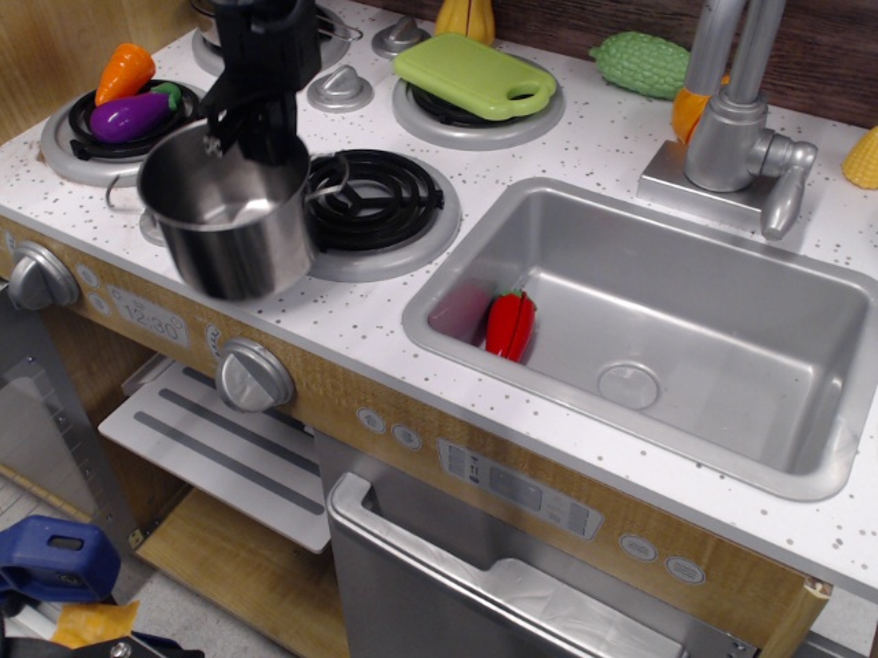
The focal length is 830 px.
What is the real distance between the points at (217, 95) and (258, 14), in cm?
4.8
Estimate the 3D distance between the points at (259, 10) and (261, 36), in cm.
1.5
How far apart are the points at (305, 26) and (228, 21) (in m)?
0.040
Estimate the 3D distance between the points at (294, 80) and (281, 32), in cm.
2.7
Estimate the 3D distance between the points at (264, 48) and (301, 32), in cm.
2.2
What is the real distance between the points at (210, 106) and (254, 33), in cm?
4.4
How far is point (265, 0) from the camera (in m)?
0.418
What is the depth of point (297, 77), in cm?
44.2
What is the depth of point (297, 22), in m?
0.423
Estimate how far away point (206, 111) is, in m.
0.432
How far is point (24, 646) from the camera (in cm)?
26.3
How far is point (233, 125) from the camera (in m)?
0.452
